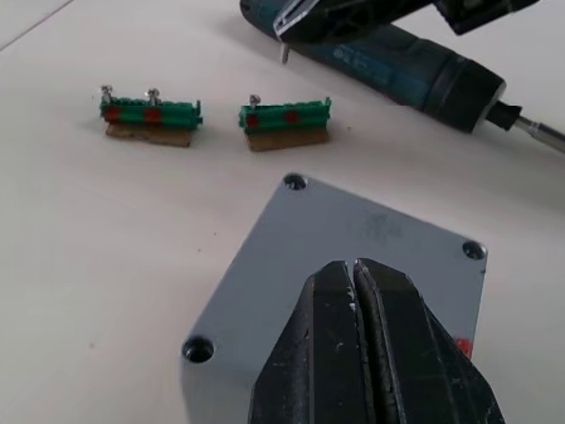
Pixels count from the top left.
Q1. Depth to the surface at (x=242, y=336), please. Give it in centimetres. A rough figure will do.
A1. Roughly 13 cm

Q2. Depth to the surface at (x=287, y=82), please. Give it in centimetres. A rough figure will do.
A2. Roughly 30 cm

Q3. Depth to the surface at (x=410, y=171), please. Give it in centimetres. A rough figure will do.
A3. Roughly 26 cm

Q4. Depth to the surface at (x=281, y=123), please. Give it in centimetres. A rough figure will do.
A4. Roughly 26 cm

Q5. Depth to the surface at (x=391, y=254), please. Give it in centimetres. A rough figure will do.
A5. Roughly 15 cm

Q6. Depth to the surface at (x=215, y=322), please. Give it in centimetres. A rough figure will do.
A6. Roughly 13 cm

